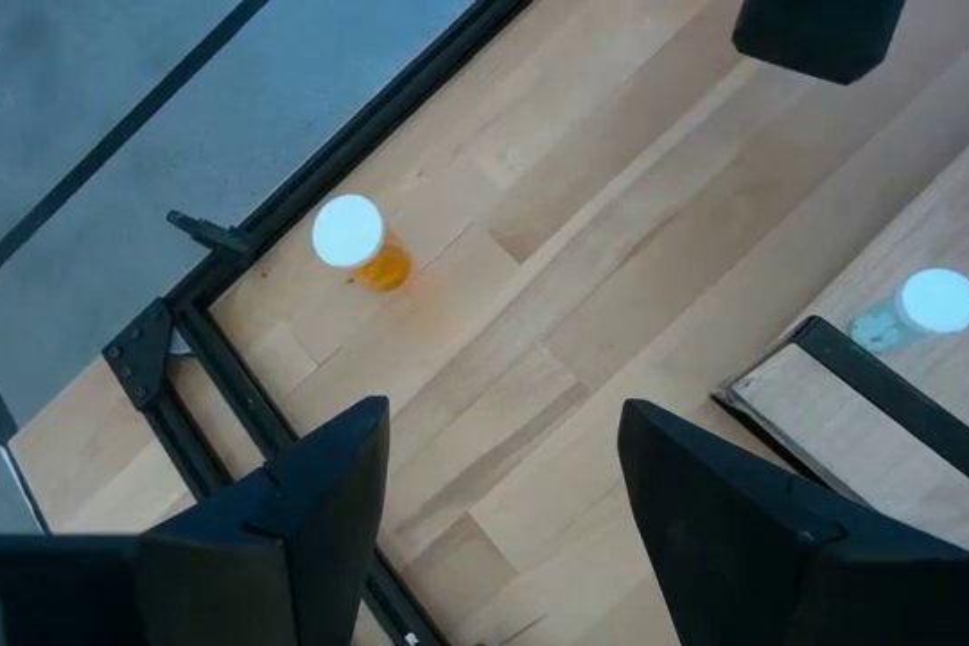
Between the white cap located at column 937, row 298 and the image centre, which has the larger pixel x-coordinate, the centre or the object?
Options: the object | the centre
the object
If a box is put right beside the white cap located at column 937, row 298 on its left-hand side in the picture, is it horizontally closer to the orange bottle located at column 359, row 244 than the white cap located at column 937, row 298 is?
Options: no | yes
yes
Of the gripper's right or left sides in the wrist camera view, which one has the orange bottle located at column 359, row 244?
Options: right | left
left
